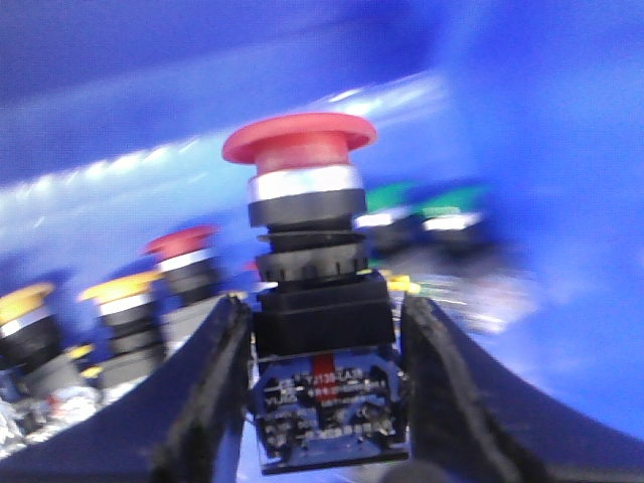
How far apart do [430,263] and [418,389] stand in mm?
169

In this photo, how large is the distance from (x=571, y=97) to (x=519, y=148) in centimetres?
4.6

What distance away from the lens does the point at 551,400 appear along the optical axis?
0.072m

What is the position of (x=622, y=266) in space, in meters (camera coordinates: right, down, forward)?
(0.123, 0.019, 0.205)

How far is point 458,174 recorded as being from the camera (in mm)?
297

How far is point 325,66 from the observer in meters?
0.300

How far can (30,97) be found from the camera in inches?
10.56

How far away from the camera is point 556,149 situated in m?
0.221

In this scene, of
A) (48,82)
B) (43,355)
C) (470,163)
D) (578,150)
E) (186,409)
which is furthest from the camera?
(470,163)

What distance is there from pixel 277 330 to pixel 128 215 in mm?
189

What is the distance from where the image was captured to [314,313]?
11.0 cm

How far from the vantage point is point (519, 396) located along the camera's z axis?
7.2 centimetres

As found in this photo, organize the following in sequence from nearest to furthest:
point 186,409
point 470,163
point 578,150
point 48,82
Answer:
point 186,409, point 578,150, point 48,82, point 470,163

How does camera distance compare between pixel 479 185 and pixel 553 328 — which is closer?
pixel 553 328

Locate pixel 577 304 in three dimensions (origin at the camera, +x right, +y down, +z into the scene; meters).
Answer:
(0.123, 0.040, 0.241)

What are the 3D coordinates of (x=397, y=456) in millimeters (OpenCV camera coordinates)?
(17, 52, 111)

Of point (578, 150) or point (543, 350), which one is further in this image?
point (543, 350)

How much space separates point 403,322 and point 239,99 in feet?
0.705

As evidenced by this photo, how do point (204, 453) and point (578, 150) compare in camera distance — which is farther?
point (578, 150)

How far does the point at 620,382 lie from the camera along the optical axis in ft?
0.752

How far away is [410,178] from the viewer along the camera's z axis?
295 mm

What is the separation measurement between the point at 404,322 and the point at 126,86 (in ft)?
0.777

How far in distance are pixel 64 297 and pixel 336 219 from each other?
200 mm
